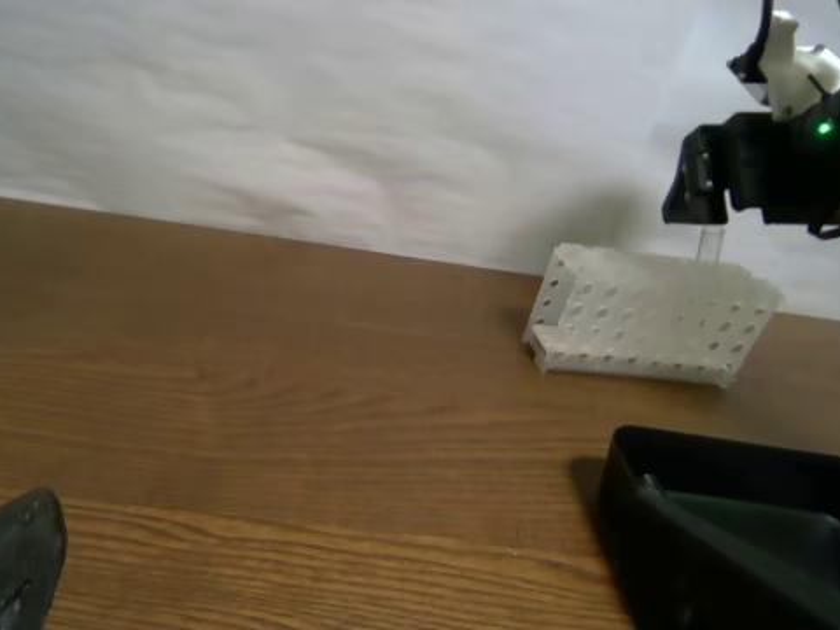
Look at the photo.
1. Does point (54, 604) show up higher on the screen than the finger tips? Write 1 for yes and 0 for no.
0.
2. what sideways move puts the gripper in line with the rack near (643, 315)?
From here, 22.6 centimetres right.
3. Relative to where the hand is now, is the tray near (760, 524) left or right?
right
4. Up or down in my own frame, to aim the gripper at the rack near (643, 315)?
It's down in the gripper's frame.
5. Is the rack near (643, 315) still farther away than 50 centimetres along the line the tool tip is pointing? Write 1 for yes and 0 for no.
0
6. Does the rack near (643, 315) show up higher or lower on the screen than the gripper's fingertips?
The rack near (643, 315) is higher in the photo.
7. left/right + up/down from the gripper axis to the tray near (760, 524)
Go 25.3 centimetres right and 19.9 centimetres down.
